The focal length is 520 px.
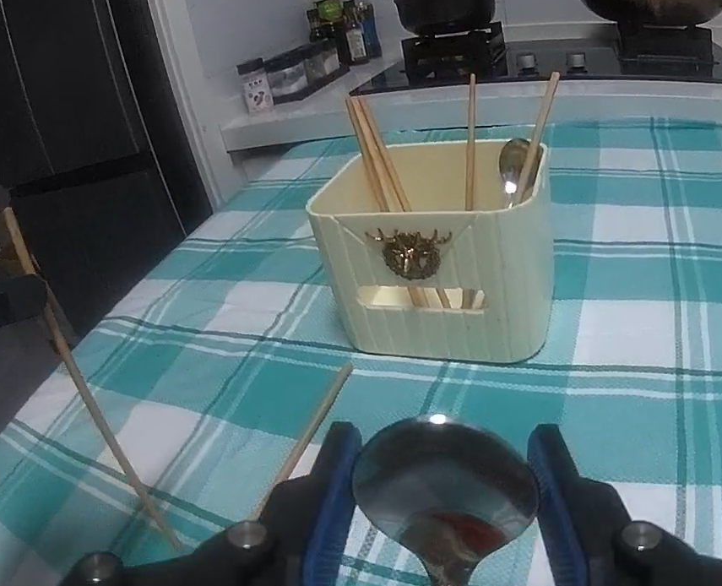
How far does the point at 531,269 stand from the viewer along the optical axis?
321mm

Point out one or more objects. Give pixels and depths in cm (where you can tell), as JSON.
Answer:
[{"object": "cream utensil holder", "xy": [442, 273], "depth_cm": 33.0}, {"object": "dark fridge", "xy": [46, 35], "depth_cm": 93.4}, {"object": "stove", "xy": [560, 61]}, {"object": "metal spoon", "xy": [442, 486], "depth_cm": 9.7}]

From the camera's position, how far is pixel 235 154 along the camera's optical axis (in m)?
1.00

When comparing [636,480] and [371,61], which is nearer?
[636,480]

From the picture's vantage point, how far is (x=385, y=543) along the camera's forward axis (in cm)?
26.7

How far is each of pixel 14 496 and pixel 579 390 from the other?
472 mm

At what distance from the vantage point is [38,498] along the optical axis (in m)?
0.35

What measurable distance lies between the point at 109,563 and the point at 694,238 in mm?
508

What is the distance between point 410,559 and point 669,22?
92.2cm

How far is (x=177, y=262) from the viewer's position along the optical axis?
2.098 ft

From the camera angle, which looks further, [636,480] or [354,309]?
[354,309]

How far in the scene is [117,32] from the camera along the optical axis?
837mm

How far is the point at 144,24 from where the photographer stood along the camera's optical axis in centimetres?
80.3

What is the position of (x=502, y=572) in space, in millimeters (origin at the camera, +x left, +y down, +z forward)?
(-69, 145, 234)

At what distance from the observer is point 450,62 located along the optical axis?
934 mm

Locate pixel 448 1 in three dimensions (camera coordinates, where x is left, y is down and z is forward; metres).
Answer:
(-0.150, -0.562, 0.876)

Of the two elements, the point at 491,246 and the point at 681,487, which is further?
the point at 491,246

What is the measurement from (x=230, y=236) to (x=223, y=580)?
627mm
